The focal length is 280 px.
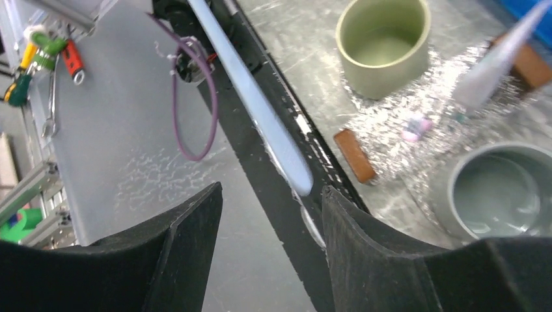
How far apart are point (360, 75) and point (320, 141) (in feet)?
0.366

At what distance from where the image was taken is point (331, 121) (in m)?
0.389

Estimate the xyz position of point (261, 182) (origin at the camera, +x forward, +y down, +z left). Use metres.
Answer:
(0.412, 0.041, 0.029)

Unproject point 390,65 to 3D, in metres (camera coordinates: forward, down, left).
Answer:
(0.279, -0.088, -0.109)

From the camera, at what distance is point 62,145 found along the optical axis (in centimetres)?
60.4

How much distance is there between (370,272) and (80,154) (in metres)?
0.672

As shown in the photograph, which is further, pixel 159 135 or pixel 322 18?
pixel 159 135

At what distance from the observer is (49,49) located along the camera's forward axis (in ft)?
2.032

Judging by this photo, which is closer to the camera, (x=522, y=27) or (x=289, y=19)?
(x=522, y=27)

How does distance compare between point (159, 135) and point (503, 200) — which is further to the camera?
point (159, 135)

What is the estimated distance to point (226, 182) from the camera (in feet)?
1.425

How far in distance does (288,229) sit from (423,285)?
1.142 feet

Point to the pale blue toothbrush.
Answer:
(260, 110)

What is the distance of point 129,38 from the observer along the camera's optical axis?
567mm

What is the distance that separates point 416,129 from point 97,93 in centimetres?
60.7

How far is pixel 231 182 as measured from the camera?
0.431 meters

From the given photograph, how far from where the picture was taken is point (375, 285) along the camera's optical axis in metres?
0.063

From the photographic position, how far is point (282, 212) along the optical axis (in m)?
0.393
